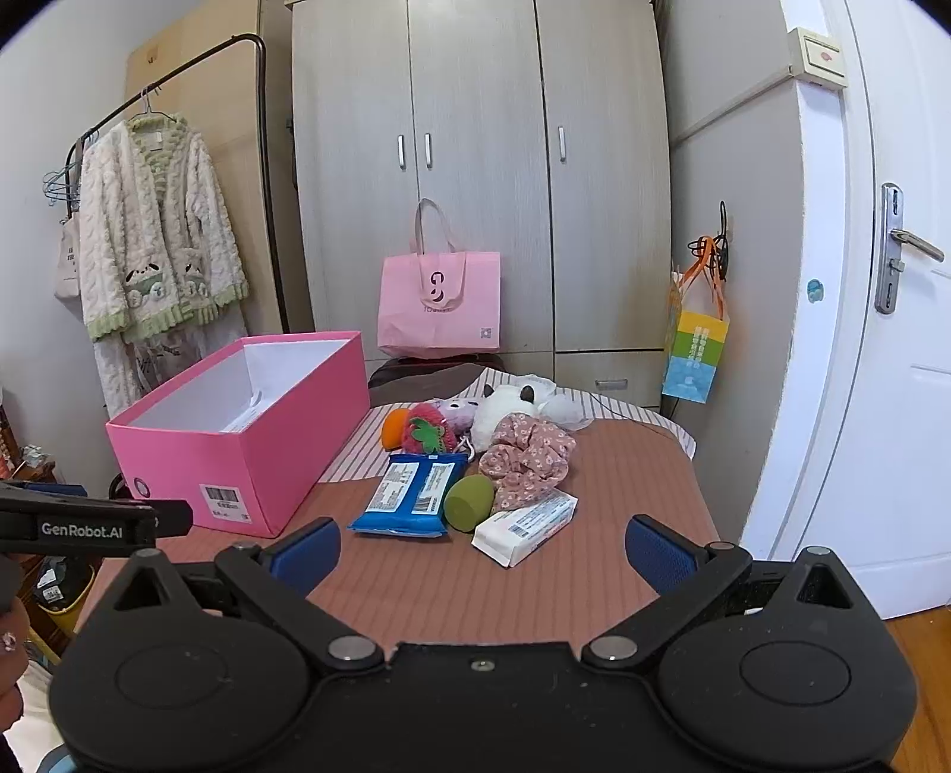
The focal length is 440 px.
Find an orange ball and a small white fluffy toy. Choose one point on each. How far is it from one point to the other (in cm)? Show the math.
Orange ball: pixel (391, 433), depth ~ 49.4 cm
Small white fluffy toy: pixel (503, 401), depth ~ 45.6 cm
Gap in the image plane ~ 12.9 cm
Depth gap = 49.4 - 45.6 = 3.8 cm
Straight-line distance = sqrt(gap in the image plane**2 + depth gap**2) = sqrt(12.9**2 + 3.8**2) = 13.4 cm
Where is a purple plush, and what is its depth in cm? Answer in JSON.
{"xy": [460, 411], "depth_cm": 49.5}
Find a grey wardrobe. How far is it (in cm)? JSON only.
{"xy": [523, 116], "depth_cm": 97.0}
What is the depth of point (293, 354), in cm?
58.2
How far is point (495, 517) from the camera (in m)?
0.356
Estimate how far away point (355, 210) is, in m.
1.092
